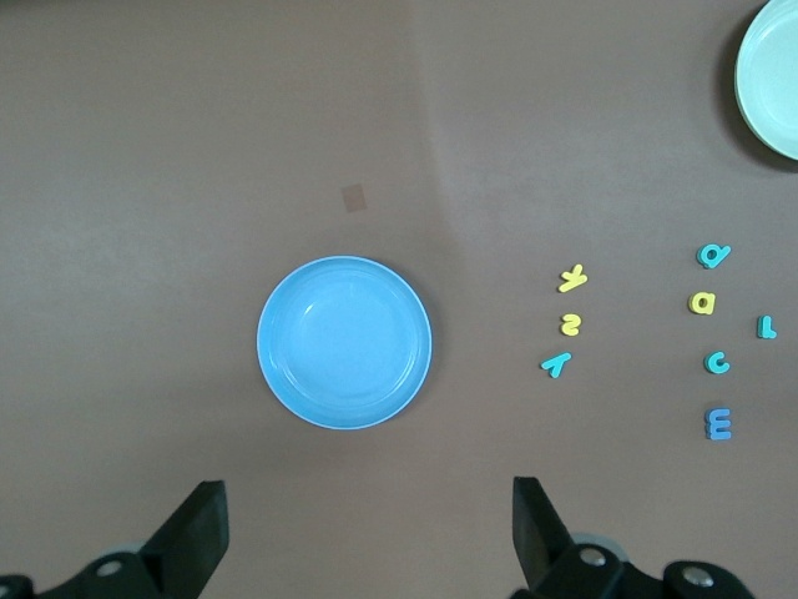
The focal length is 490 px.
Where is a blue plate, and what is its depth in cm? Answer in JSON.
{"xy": [344, 333], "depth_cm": 56.6}
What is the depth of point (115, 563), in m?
0.103
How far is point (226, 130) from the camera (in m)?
0.556
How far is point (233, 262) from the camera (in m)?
0.567
